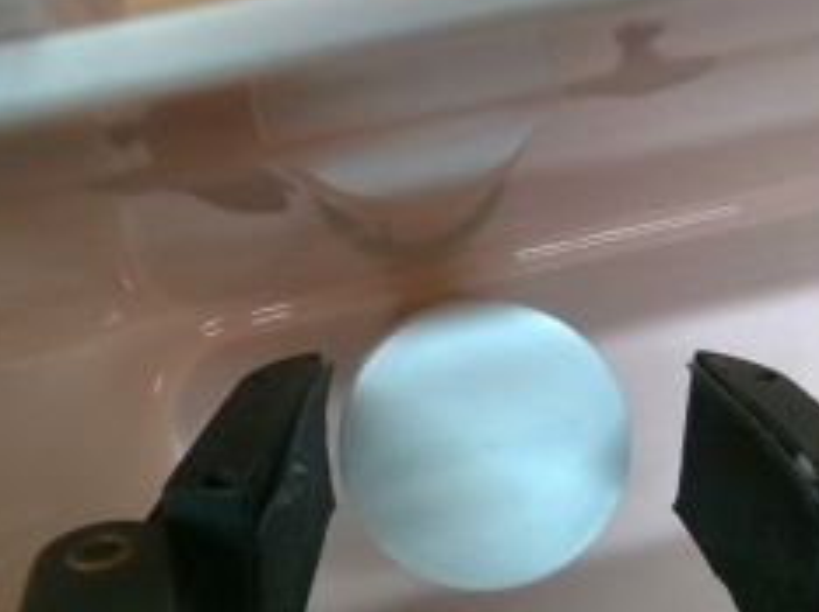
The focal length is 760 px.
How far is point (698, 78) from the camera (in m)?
0.148
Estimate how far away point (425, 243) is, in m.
0.155
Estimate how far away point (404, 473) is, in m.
0.107
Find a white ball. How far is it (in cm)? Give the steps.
Pixel: (488, 421)
Endpoints: (484, 306), (484, 589)
Size in pixels = 589 - 306 = 283 px
Physical size ≈ 4.2 cm
Depth = focal length × physical size / size in pixels = 760 × 4.2 / 283 = 11.3 cm
